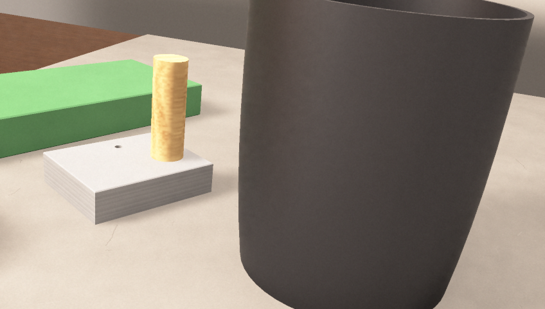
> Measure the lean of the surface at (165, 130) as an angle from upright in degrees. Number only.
0
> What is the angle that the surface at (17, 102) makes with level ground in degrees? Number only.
0
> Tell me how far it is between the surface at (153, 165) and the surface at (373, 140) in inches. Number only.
5.9
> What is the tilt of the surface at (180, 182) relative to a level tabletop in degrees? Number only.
90
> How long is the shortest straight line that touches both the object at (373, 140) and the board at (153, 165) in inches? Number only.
1.5
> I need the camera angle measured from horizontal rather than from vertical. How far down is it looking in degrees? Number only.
21
